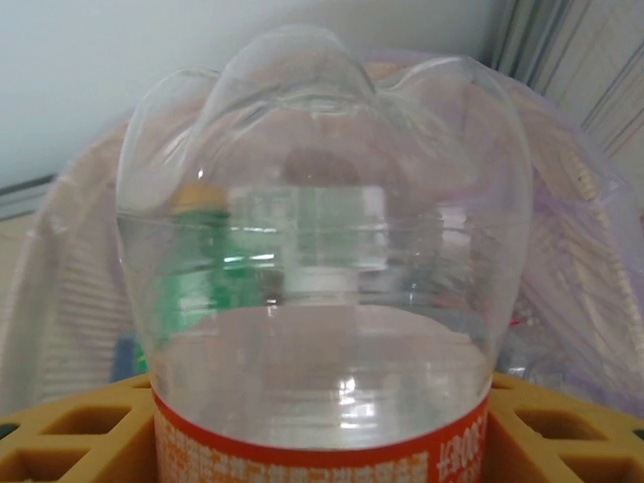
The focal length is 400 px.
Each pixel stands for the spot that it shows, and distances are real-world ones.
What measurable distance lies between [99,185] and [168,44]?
0.34 m

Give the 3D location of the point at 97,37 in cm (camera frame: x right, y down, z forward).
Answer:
(-25.3, -22.9, 44.7)

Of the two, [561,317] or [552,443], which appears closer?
[552,443]

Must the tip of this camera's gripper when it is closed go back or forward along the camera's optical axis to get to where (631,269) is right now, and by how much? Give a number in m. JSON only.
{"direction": "forward", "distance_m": 0.034}

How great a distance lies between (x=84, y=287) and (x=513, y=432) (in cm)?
21.4

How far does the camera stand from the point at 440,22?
1.624 feet

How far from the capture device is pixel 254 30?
0.47m

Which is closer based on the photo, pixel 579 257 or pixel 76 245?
pixel 579 257

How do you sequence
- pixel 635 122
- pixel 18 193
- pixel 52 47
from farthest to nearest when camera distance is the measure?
pixel 18 193 → pixel 52 47 → pixel 635 122

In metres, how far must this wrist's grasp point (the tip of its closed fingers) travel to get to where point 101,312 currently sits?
0.17

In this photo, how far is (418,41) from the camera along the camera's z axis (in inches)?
20.35

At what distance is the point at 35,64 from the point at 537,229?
0.57 m

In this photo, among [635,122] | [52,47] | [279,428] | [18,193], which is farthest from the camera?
[18,193]

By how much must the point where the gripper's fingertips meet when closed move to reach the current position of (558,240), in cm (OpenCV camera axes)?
(9.1, -3.3, 5.7)

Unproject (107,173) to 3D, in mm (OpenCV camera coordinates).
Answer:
(-111, -34, 205)

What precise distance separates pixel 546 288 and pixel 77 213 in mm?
223

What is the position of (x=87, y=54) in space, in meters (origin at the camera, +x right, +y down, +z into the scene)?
(-0.276, -0.219, 0.466)

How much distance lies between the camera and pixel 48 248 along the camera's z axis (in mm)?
193

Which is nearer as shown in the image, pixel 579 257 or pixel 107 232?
pixel 579 257

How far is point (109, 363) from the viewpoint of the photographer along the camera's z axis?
0.22 m

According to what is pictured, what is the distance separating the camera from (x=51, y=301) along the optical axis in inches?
7.57

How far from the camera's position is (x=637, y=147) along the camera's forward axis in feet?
1.06

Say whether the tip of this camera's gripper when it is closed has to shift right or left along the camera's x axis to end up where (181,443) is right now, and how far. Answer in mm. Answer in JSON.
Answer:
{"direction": "left", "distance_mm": 20}

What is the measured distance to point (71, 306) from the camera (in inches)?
7.94

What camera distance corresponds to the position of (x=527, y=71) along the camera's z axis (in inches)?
18.58

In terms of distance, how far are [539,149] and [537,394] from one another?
11.2cm

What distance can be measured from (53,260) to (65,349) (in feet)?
0.15
